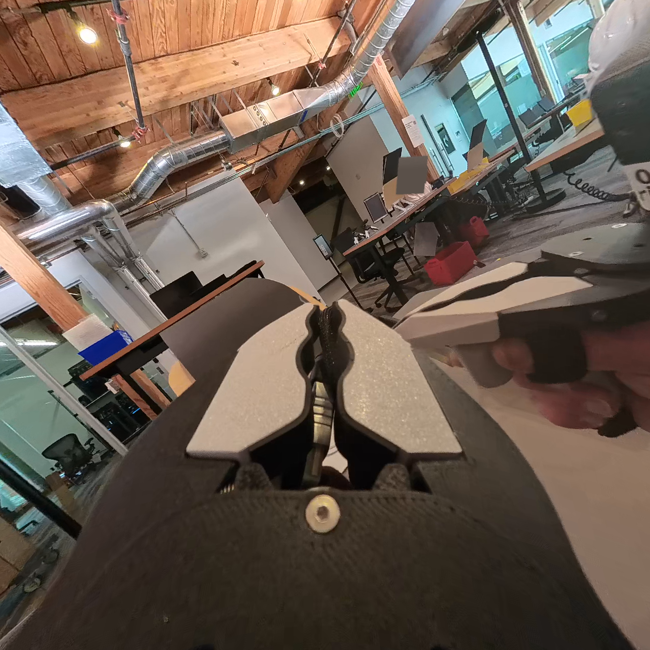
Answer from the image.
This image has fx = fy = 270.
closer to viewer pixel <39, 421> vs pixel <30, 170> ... Pixel <30, 170>
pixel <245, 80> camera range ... 3.11 m
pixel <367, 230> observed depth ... 2.75 m
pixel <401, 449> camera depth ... 0.06 m
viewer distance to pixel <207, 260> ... 4.56 m
